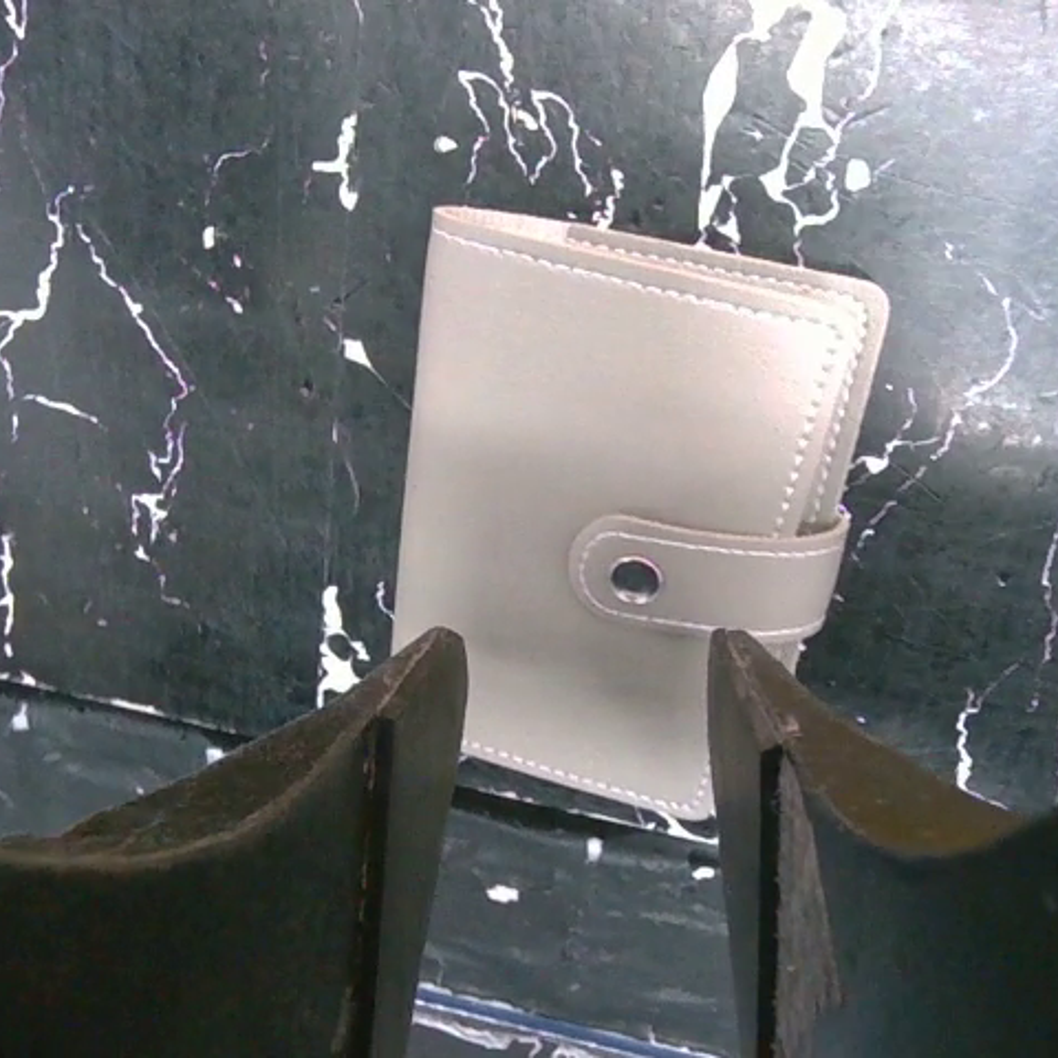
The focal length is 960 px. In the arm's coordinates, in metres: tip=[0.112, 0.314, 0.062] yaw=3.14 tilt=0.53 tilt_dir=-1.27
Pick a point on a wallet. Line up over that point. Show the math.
Wallet: at (644, 373)
Where the gripper would land: (610, 584)
Offset right in the picture ≈ 0.006 m
Offset up in the picture ≈ 0.038 m
Picture right, in the arm's axes = (cos(yaw), sin(yaw)) = (cos(3.14), sin(3.14)) = (-1.000, 0.002)
Picture up, in the arm's axes = (-sin(yaw), cos(yaw)) = (-0.002, -1.000)
Move = offset right · picture right + offset up · picture up = 0.006 · (-1.000, 0.002) + 0.038 · (-0.002, -1.000) = (-0.006, -0.038) m
Goal = tip + move = (0.112, 0.314) + (-0.006, -0.038) = (0.106, 0.276) m
Distance to move = √((-0.006)² + (-0.038)²) = 0.038 m
Already lined up (within 0.02 m)? 0.038 ≥ 0.02, so no
